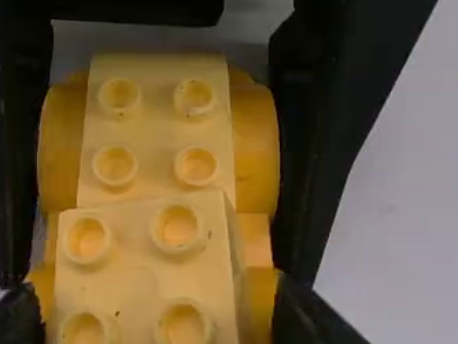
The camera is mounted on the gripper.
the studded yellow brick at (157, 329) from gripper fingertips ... 1.3 centimeters
